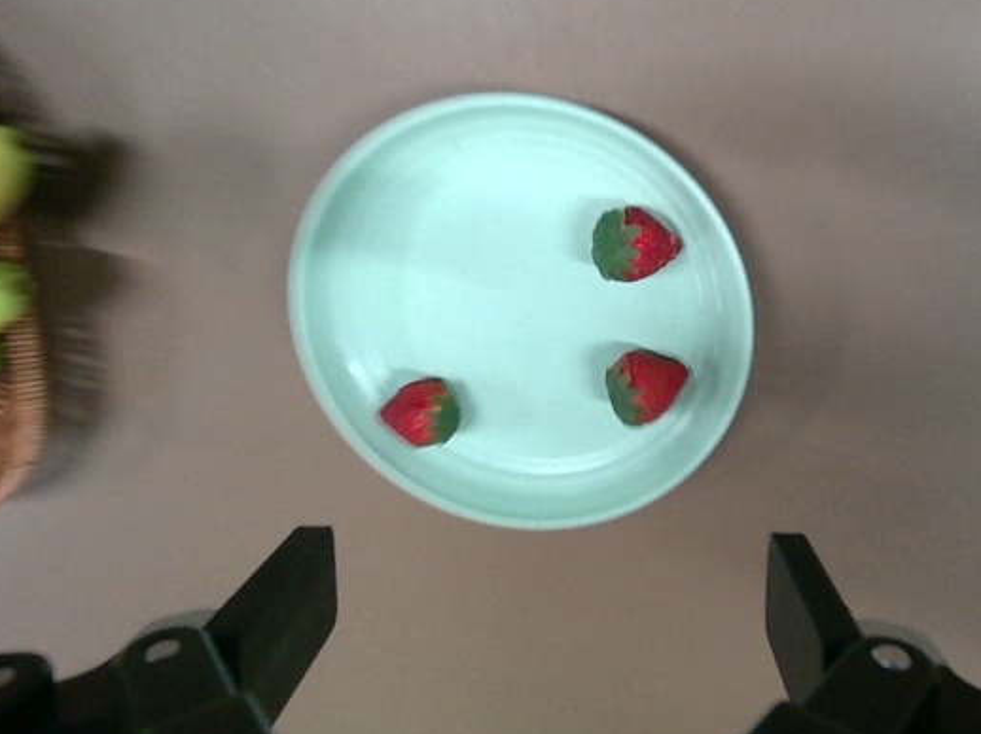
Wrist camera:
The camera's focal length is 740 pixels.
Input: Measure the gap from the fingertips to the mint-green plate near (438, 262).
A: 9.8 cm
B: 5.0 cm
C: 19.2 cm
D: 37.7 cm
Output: C
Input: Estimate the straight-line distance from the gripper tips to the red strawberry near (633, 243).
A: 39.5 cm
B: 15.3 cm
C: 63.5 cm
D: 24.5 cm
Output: B
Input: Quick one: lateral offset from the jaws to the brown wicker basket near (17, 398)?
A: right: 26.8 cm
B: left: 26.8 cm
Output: B
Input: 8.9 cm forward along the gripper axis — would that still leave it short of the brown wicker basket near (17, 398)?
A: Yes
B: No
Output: A
